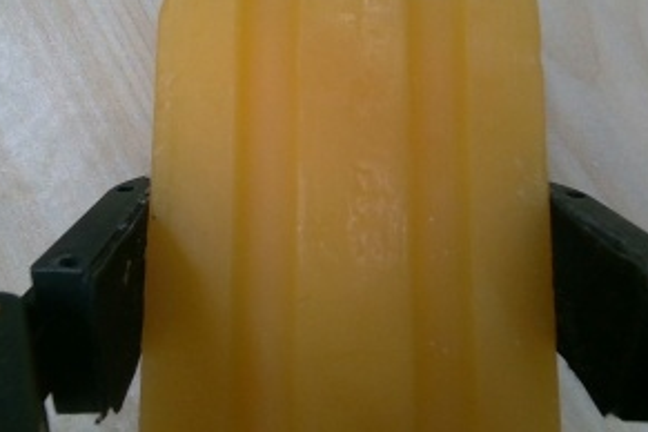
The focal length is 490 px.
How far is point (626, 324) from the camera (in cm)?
6.6
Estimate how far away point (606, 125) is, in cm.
12.2
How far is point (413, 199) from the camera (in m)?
0.080
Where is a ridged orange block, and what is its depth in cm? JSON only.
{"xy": [350, 301], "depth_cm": 7.7}
